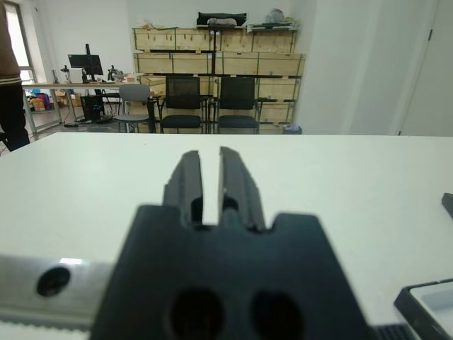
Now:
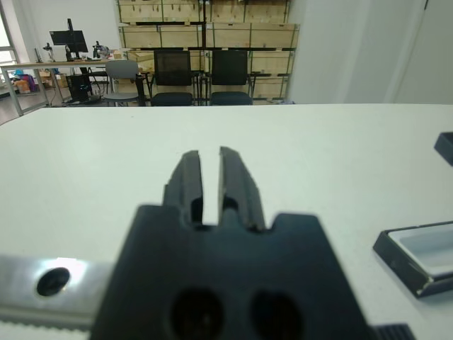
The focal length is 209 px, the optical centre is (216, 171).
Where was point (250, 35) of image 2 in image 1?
[257, 63]
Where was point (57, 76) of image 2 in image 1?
[72, 95]
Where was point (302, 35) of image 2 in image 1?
[308, 64]
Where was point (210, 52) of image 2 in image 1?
[219, 78]
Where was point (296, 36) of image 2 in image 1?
[302, 65]
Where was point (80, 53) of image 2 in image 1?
[95, 76]
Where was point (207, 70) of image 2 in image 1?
[215, 95]
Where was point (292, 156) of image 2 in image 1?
[304, 192]
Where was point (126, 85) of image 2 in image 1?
[137, 107]
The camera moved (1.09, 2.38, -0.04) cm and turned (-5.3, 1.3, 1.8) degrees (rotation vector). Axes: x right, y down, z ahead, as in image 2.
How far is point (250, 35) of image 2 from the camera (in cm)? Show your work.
Same point in image 1: (257, 63)
Lens distortion: small
Corrected for the turn = (257, 63) rotated by (5.3, -1.3, -1.8) degrees = (250, 36)
Shift in y = 36 - 35 = 1 px, too small to triangulate
Depth by eye ~ 233.9 cm
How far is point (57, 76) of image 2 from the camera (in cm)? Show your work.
Same point in image 1: (72, 95)
Lens distortion: small
Corrected for the turn = (72, 95) rotated by (5.3, -1.3, -1.8) degrees = (56, 76)
Shift in x = 56 - 57 = -1 px, too small to triangulate
Depth by eye ~ 315.9 cm
